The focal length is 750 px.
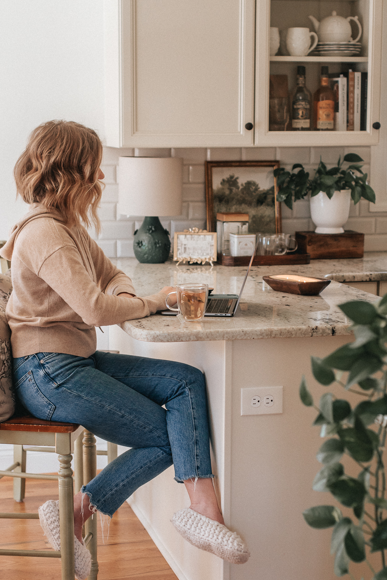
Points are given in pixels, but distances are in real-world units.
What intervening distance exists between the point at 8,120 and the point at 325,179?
1.34m

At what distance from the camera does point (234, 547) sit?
75.5 inches

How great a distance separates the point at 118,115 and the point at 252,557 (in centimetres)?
170

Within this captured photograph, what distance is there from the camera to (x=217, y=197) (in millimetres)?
3293

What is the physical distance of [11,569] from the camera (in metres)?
2.46

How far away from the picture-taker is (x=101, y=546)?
104 inches

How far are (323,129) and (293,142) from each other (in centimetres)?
15

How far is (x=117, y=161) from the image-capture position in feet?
10.7

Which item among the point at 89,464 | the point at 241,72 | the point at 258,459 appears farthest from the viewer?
the point at 241,72

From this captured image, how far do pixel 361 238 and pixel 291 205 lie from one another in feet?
1.09

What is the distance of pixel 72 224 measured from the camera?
2156 millimetres

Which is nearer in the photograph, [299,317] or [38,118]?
[299,317]

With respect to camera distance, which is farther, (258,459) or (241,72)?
(241,72)

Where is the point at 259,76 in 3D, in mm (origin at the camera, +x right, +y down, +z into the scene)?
(257, -824, 2950)

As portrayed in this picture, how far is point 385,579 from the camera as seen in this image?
2.87 feet

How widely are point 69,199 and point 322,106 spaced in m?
1.40

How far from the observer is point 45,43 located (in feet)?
10.2

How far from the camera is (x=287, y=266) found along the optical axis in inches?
121

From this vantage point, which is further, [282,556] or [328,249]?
[328,249]

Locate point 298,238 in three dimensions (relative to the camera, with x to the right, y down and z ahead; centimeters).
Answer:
(46, -22, 328)

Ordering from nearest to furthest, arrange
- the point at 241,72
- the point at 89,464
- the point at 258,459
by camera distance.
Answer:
the point at 258,459 < the point at 89,464 < the point at 241,72

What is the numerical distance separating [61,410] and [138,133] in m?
1.26

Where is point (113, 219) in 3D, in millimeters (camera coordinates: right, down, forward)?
(-348, -307, 3279)
